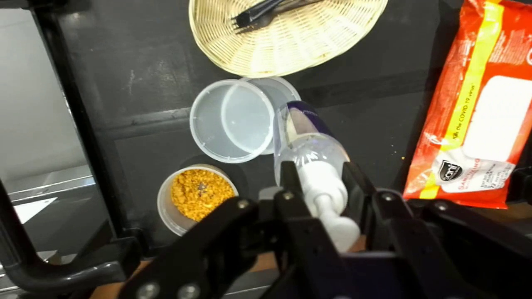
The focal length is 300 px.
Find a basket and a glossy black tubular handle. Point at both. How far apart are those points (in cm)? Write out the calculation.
Basket: at (314, 31), depth ≈ 39.3 cm
Glossy black tubular handle: at (108, 265), depth ≈ 39.4 cm
Gap in the image plane ≈ 40.2 cm
Depth gap = 39.4 − 39.3 = 0.1 cm
Straight-line distance = √(gap in the image plane² + depth gap²) = √(40.2² + 0.1²) = 40.2 cm
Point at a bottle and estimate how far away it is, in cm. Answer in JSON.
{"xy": [305, 143], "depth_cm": 18.5}
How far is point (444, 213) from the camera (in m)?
0.115
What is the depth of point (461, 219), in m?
0.111
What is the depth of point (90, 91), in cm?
41.6
